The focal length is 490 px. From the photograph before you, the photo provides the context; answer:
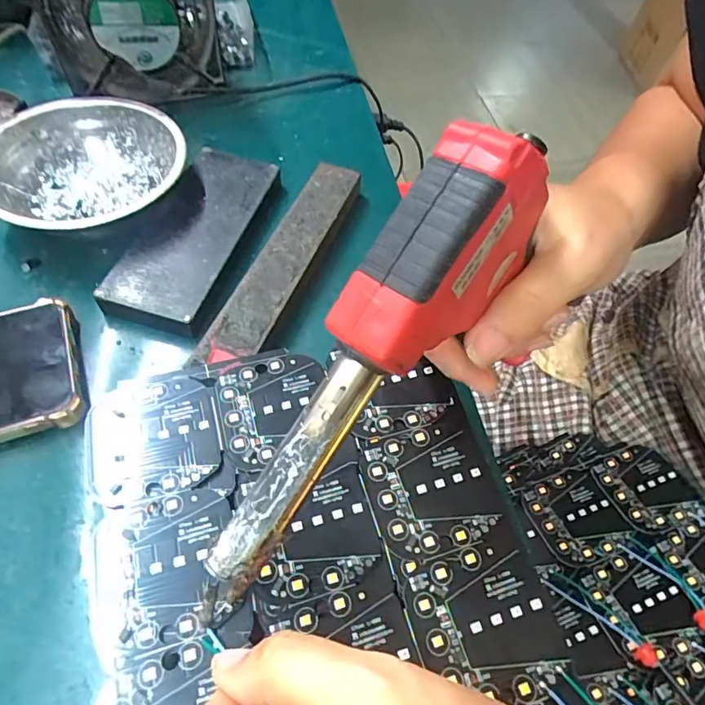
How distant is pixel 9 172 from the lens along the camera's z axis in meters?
0.321

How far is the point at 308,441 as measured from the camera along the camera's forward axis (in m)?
0.158

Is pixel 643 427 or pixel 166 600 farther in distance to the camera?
pixel 643 427

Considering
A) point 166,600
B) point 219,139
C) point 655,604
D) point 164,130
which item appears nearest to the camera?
point 166,600

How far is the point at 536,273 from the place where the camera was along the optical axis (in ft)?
0.609

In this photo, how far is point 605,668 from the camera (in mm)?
241

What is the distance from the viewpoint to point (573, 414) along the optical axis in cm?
36.6

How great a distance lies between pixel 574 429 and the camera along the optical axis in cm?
36.0

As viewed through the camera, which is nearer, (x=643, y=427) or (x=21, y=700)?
(x=21, y=700)

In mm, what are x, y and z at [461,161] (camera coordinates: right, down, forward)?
(33, -57, 148)

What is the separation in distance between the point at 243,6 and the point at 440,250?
518mm

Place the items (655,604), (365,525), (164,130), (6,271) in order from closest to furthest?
(365,525) < (655,604) < (6,271) < (164,130)

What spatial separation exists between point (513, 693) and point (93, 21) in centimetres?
46.9

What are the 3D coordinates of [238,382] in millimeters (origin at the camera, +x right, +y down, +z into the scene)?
(-53, 14, 231)

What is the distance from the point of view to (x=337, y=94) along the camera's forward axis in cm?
44.6

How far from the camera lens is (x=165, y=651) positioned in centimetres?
17.1

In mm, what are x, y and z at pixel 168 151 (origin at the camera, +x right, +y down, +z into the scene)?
(-127, -138, 339)

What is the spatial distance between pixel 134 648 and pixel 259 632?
0.139ft

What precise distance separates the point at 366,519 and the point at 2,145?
1.070 feet

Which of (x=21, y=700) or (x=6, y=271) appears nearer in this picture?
(x=21, y=700)

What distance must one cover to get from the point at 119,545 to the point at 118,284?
0.157m

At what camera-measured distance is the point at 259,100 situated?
16.70 inches

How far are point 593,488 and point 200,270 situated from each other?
0.279 m
